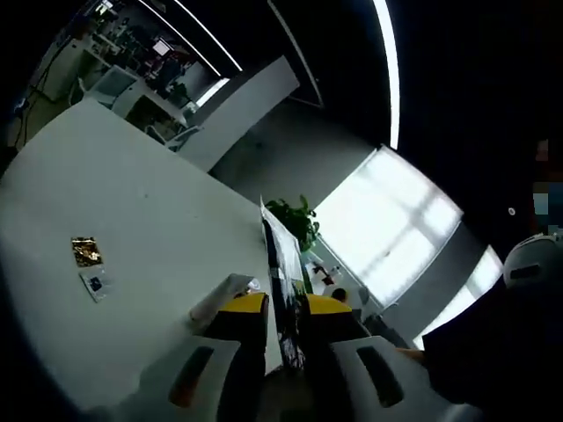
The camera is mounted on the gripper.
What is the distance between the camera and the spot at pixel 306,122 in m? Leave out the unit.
3.3

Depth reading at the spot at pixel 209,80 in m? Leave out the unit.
4.1

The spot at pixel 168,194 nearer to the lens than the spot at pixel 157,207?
No.

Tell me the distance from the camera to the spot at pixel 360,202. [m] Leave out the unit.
2.6

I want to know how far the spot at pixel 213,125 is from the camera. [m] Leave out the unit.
2.6

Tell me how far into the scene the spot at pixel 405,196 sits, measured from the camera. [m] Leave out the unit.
2.3

